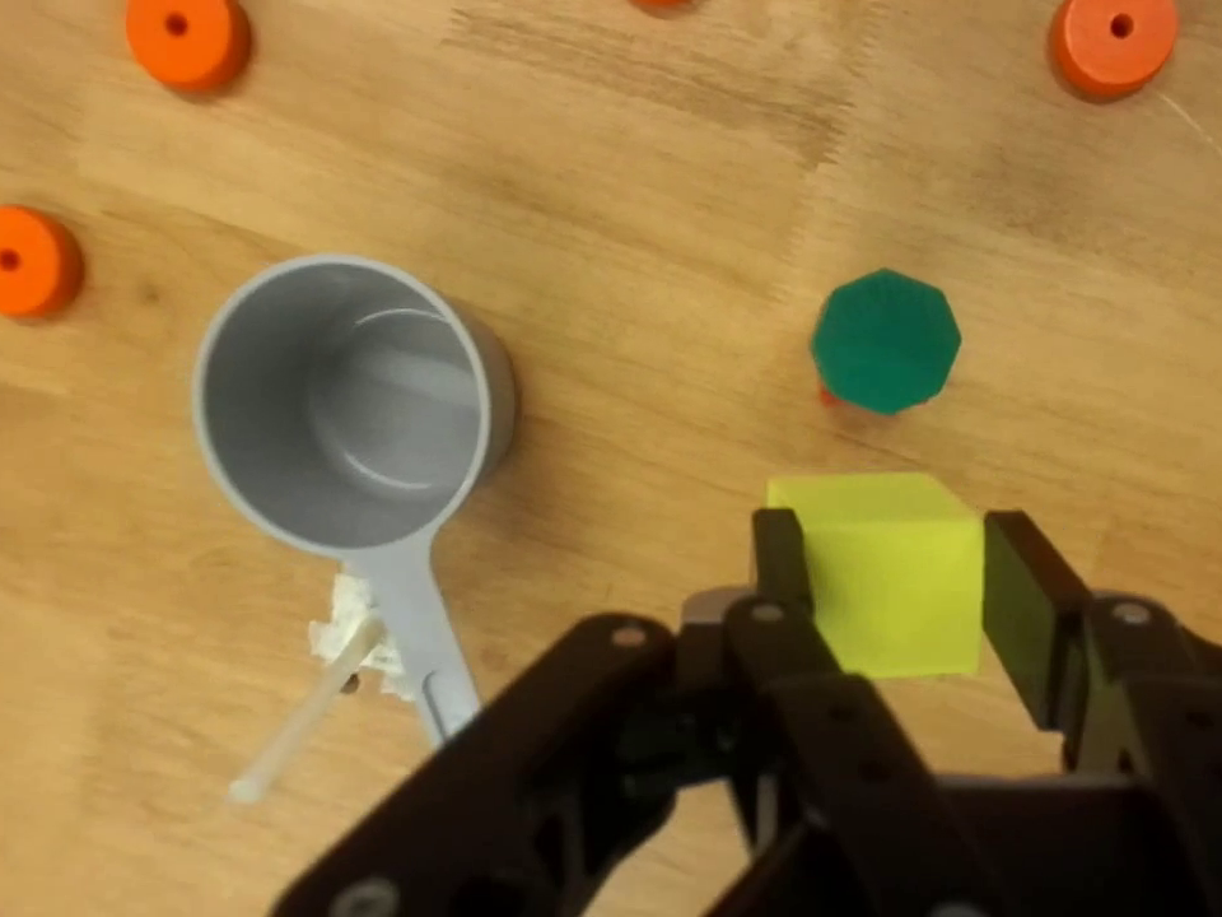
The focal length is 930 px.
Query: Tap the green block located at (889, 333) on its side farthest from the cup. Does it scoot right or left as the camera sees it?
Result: left
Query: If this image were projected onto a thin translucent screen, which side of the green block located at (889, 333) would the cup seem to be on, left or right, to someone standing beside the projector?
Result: left
